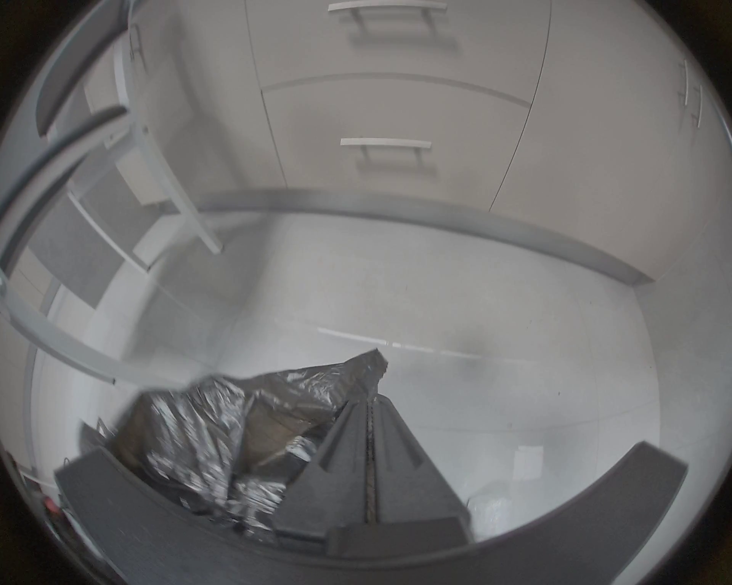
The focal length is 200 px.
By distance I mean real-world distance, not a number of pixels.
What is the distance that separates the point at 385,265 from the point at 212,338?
40.1 cm

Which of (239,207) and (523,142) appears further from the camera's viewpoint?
(239,207)

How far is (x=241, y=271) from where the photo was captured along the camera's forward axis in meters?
0.429

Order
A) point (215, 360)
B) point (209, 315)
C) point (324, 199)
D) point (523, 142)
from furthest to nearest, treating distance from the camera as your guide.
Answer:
point (324, 199), point (209, 315), point (215, 360), point (523, 142)

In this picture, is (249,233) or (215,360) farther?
(249,233)

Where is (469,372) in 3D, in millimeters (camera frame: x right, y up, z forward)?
(179, -136, 301)

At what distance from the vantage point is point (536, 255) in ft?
1.469

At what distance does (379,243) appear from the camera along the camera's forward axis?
0.461 metres

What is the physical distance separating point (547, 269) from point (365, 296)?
510 mm

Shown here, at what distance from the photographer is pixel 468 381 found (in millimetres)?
294

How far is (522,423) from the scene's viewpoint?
0.806ft

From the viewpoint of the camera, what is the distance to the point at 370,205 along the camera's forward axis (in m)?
0.491

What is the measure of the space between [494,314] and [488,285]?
7.2 centimetres

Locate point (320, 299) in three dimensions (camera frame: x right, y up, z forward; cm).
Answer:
(-8.8, -1.3, 38.2)

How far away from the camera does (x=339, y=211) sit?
528 millimetres

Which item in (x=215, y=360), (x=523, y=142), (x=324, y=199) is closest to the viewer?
(x=523, y=142)

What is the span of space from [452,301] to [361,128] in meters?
0.365

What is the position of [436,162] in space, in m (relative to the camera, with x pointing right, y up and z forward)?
(0.129, 0.237, 0.307)

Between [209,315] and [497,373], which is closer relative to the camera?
[497,373]

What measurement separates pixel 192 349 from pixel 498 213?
27.96 inches

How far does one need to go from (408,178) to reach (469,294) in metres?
0.264

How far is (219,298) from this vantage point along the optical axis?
0.388 meters

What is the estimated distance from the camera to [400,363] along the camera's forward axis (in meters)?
0.315
